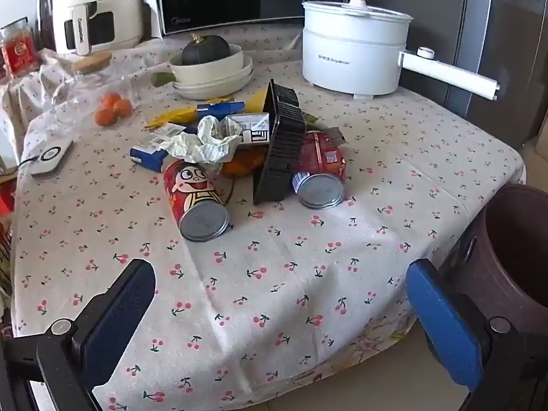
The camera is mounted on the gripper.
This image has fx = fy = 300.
How wide do my fingers need to spread to hold the red cartoon can?
(1) 3.6 inches
(2) 2.0 inches
(2) 2.0 inches
Distance between the crumpled white wrapper at (206,142) and the red cartoon can at (194,200) please
(1) 2.0 inches
(2) 2.9 inches
(3) 4.1 inches
(2) 2.9 inches
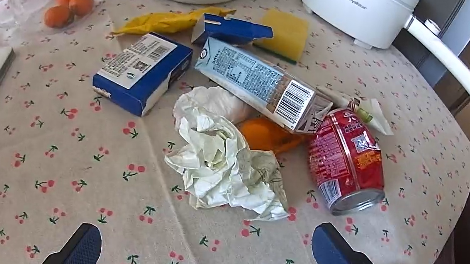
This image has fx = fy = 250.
Distance between the red can at (346,158) and the milk carton at (257,80) please
(1) 0.8 inches
(2) 1.3 inches
(3) 3.7 inches
(4) 2.2 inches
(3) 3.7 inches
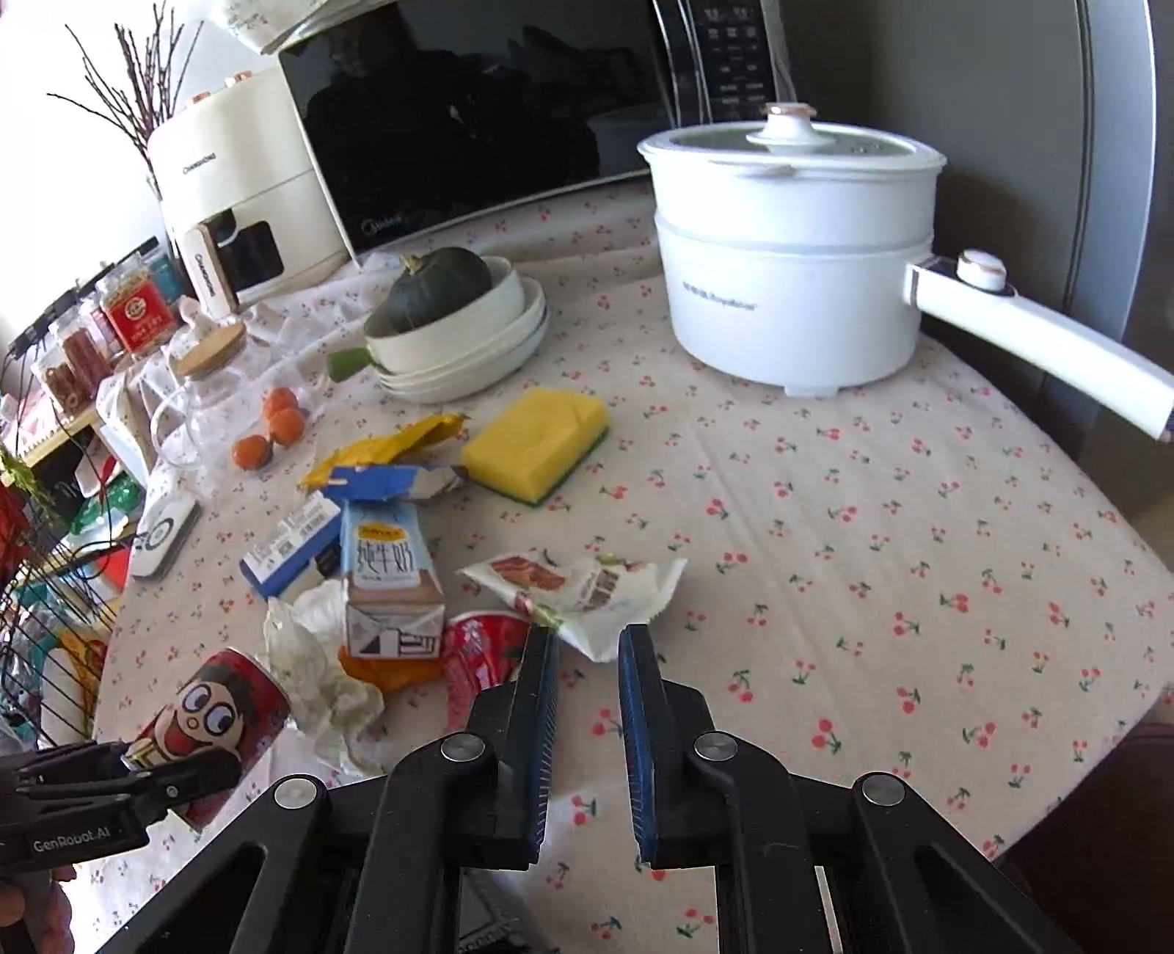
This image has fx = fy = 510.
Distance between the microwave at (478,111) and the yellow sponge at (540,441) please
(1) 13.7 inches
(2) 47.4 inches
(3) 25.5 inches
(1) 13.7 inches
